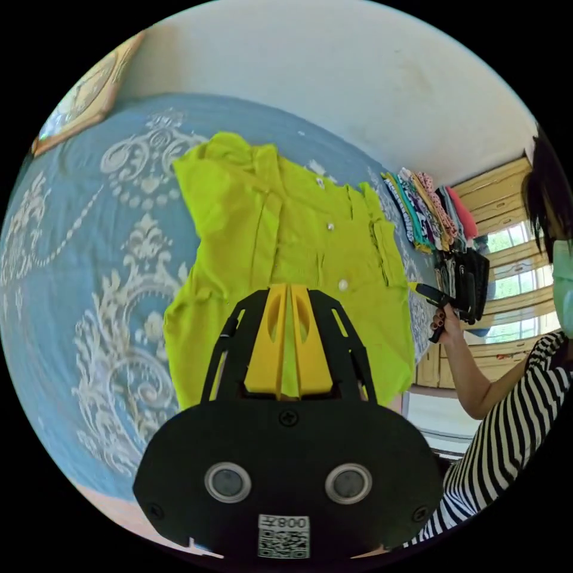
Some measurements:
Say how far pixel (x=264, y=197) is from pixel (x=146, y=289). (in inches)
Somewhere around 10.0 inches.

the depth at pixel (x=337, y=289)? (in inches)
14.6 inches, roughly.

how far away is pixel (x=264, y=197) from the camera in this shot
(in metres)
Estimated at 0.282 metres.

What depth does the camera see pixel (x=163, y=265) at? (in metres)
About 0.211 metres.

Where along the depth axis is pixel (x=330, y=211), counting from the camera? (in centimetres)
Maybe 41.1 centimetres.

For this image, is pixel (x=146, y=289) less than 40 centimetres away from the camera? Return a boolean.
true

